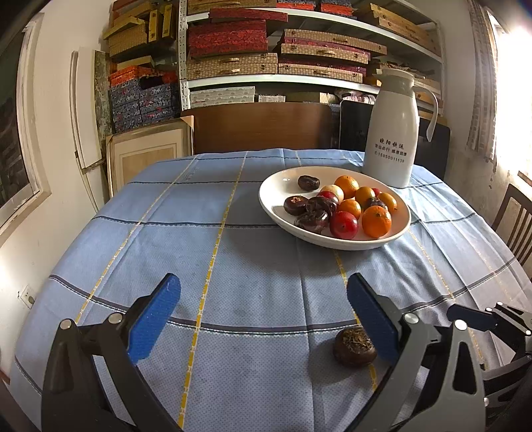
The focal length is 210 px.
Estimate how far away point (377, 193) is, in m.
0.331
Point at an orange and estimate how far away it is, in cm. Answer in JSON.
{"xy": [375, 219], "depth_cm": 24.6}
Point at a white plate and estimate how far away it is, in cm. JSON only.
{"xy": [279, 186], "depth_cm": 38.1}
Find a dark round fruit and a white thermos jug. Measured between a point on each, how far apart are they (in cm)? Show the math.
Dark round fruit: at (294, 204), depth ≈ 30.5 cm
White thermos jug: at (394, 123), depth ≈ 36.4 cm
Offset in the image plane ≈ 32.5 cm
Depth offset = 36.4 - 30.5 = 5.9 cm
Distance = sqrt(offset in the image plane^2 + depth offset^2) = sqrt(32.5^2 + 5.9^2) = 33.0 cm
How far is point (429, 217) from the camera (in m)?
0.318
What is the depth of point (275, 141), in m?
1.149
